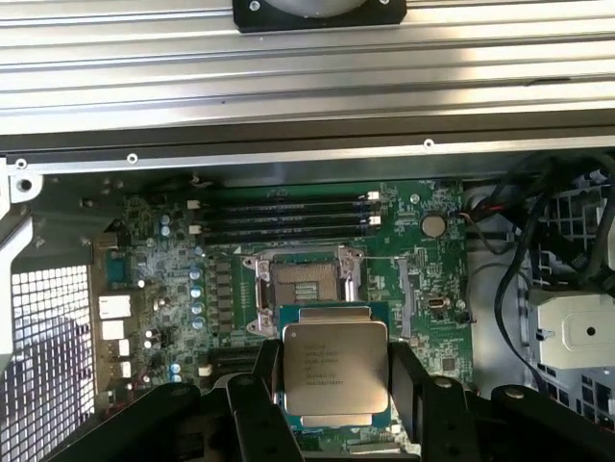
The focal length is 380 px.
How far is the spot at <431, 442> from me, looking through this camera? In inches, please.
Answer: The spot at <431, 442> sits about 3.0 in away.
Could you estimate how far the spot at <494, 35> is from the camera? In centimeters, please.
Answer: Maybe 35.9 cm.
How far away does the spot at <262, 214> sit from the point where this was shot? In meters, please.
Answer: Roughly 0.327 m.
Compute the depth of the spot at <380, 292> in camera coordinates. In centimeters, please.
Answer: Estimated at 33.2 cm.
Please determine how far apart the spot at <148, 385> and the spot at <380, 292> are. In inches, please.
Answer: roughly 8.4 in
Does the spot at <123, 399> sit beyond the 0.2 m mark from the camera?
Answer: yes
